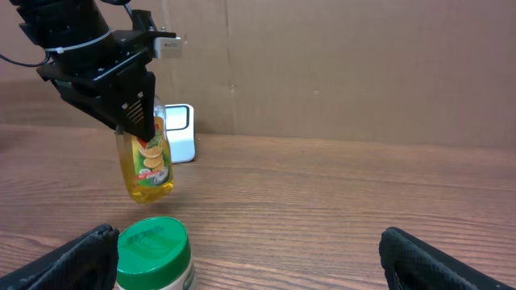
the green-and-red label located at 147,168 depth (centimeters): 32
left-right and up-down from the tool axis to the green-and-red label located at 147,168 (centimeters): left 14, down 9
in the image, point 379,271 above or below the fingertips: below
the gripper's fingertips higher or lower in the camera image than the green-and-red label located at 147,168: lower
